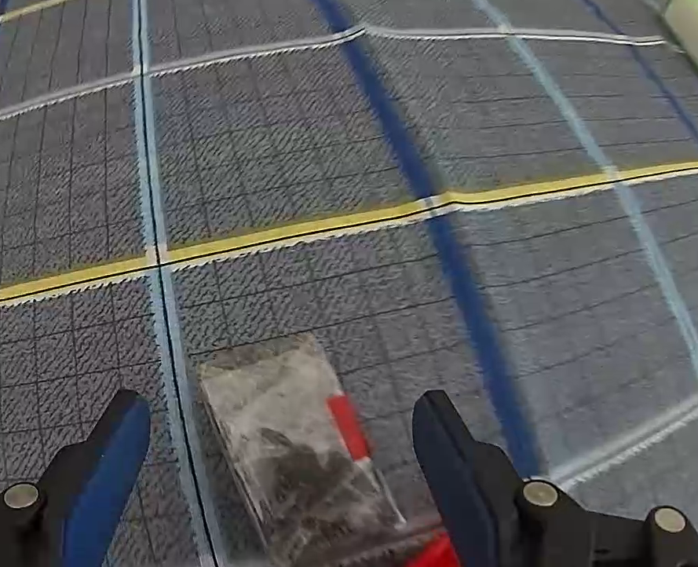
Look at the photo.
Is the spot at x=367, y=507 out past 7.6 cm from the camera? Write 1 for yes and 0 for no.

1

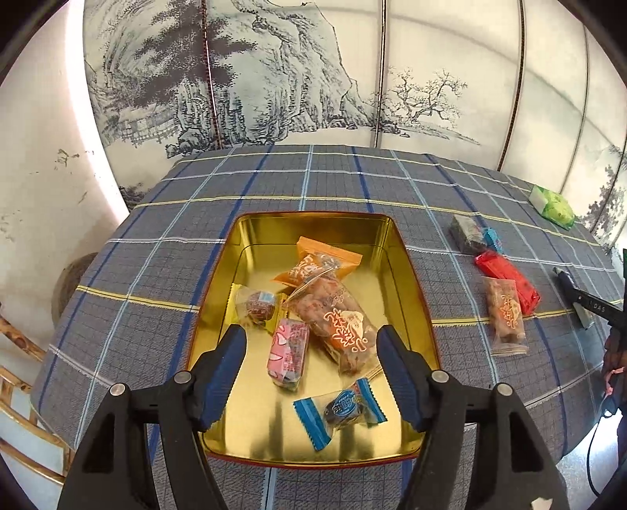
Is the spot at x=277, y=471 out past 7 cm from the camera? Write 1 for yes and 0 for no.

1

